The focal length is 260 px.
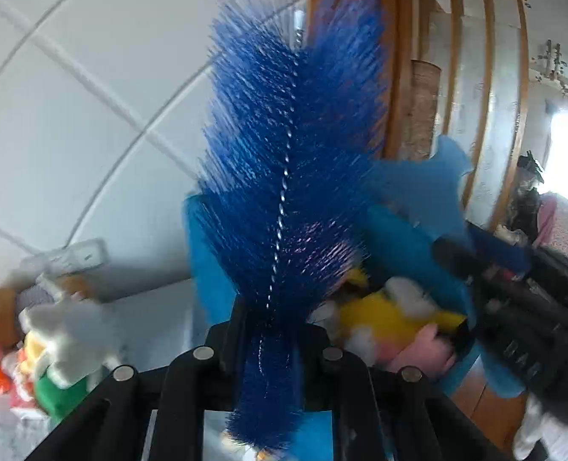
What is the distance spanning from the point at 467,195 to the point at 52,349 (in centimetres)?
168.4

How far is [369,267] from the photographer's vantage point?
61.4 cm

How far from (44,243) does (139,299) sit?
1.021ft

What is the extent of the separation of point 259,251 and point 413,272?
0.508m

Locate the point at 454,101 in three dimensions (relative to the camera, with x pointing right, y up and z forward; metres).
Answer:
(0.924, 0.685, 1.047)

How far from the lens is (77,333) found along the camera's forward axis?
12.92 inches

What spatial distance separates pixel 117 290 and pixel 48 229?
0.916ft

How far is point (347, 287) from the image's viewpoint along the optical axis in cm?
45.7

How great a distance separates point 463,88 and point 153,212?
60.15 inches

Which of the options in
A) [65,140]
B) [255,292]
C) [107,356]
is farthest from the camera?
[65,140]

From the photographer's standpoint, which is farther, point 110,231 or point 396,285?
point 110,231

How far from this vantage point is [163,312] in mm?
597

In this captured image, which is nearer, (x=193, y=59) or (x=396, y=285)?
(x=396, y=285)

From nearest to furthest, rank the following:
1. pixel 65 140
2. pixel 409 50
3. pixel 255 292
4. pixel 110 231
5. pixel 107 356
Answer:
pixel 255 292 → pixel 107 356 → pixel 65 140 → pixel 110 231 → pixel 409 50

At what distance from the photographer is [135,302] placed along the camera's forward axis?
60.5cm

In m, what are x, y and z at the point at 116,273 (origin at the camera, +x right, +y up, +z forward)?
(-0.468, -0.120, 0.617)

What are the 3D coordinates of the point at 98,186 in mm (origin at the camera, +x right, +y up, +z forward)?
(-441, 108, 505)

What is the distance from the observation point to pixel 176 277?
2.466 feet

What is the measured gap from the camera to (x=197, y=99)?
572 mm

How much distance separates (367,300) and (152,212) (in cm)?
55.7

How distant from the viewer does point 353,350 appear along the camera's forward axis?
317mm

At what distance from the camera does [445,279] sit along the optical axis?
17.36 inches

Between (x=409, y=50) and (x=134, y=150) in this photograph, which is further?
(x=409, y=50)
